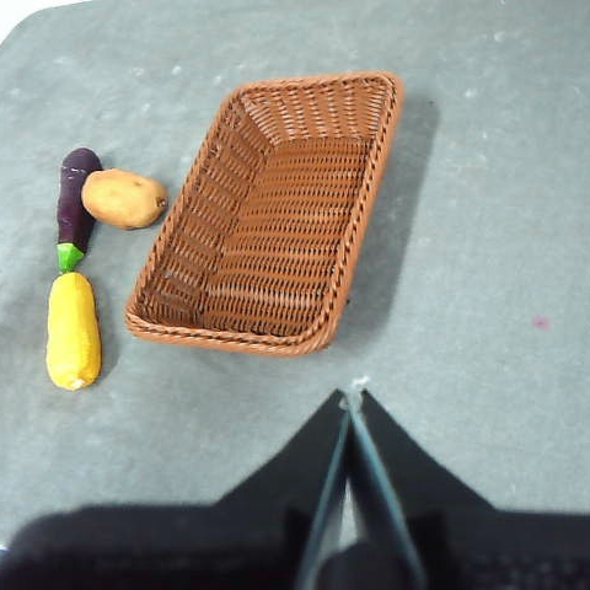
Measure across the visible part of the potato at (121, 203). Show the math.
Actual size ≈ 5.8 cm
Opposite edges: (114, 225), (132, 172)
Size in pixels = sqrt((132 - 114)^2 + (225 - 172)^2) = 56 px
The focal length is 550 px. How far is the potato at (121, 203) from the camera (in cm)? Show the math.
Depth = focal length * actual size / size in pixels = 550 * 5.8 / 56 = 57.0 cm
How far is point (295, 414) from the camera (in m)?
0.44
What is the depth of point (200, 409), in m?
0.46
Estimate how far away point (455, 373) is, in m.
0.41
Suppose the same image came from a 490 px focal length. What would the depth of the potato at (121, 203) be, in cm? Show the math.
Depth = focal length * actual size / size in pixels = 490 * 5.8 / 56 = 50.8 cm
